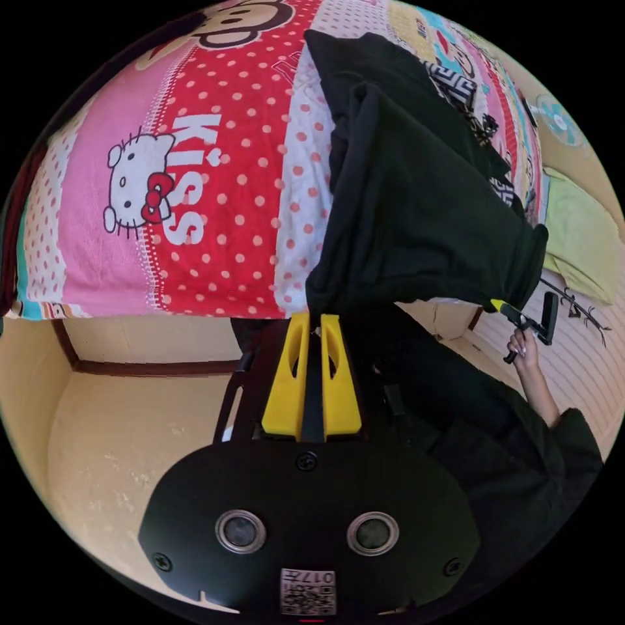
The camera's distance to the point at (237, 256) is greater than its distance to the point at (222, 200) by 3.6 cm.
Of the point at (155, 388) and the point at (265, 285), the camera is farther from the point at (155, 388).
In this image, the depth of the point at (249, 308) is roughly 22.1 cm.
Seen from the camera, the point at (176, 445) lies further off than the point at (173, 236) by about 53.0 cm.
